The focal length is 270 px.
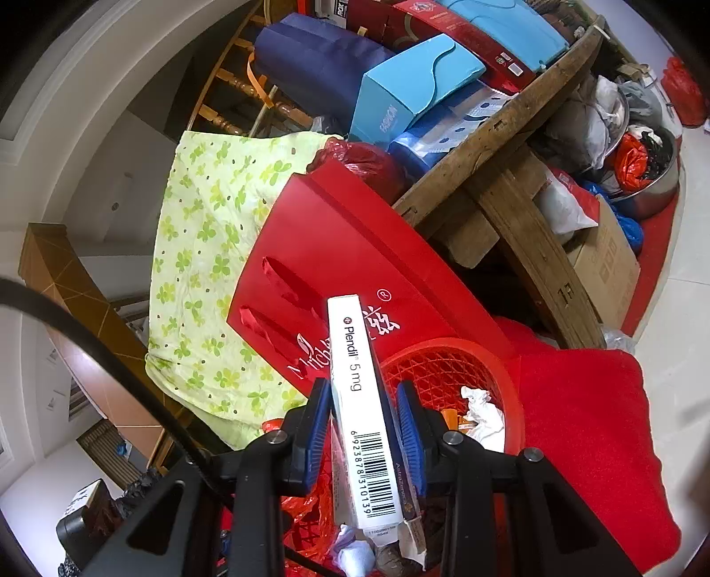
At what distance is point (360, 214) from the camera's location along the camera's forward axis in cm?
24.9

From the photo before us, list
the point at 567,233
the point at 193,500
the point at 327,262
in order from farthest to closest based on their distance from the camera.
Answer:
the point at 567,233
the point at 327,262
the point at 193,500

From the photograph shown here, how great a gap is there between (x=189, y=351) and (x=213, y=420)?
0.368m

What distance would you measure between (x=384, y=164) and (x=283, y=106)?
1132 millimetres

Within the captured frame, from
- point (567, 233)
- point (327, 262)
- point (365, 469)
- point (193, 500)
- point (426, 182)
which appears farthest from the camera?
point (567, 233)

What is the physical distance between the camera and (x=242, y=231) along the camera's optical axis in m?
0.794

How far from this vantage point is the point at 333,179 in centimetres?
24.1

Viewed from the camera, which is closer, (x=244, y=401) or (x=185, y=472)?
(x=185, y=472)

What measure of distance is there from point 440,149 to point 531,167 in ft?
0.638

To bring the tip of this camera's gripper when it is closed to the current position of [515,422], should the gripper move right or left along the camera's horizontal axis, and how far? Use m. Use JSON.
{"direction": "right", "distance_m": 0.084}

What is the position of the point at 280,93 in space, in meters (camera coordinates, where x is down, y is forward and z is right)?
(-1.136, 1.026, -0.408)

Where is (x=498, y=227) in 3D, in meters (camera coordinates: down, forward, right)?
(-0.132, 0.368, 0.216)

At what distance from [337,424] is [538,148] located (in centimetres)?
95.3

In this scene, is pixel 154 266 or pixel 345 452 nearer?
pixel 345 452

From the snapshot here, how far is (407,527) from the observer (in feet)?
0.236

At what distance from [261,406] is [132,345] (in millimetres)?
954

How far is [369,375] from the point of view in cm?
11.3

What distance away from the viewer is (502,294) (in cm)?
51.9

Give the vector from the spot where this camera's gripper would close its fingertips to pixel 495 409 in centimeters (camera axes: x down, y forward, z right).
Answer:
(3.8, 5.2, 10.3)

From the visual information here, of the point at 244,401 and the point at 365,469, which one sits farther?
the point at 244,401

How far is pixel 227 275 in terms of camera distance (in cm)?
109.3

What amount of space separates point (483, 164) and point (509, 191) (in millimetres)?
62

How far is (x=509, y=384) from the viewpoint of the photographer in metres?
0.145

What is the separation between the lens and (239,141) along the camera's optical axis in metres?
0.810

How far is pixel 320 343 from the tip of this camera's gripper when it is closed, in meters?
0.231

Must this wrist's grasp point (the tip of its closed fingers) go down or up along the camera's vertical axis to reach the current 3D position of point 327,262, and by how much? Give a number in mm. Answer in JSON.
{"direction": "up", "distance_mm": 84}

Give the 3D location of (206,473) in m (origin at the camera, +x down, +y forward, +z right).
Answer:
(0.048, 0.061, -0.045)
